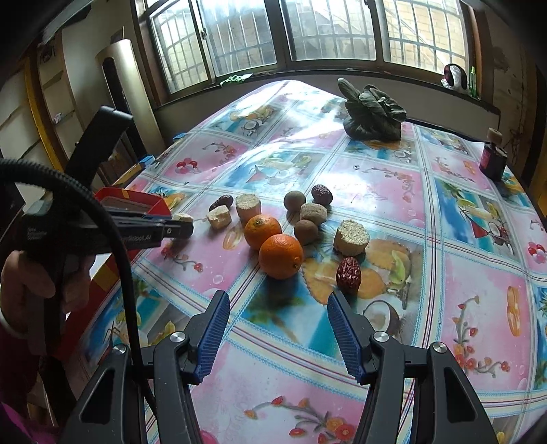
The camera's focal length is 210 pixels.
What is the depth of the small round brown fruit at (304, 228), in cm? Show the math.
True span ~ 2.2 cm
Opposite edges: (298, 221), (313, 240)
Span in pixels = sqrt((313 - 298)**2 + (240 - 221)**2) = 24 px
Depth = focal length * true span / span in pixels = 210 * 2.2 / 24 = 19.3 cm
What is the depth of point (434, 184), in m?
0.22
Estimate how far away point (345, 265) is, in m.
0.15
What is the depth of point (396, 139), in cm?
32.7
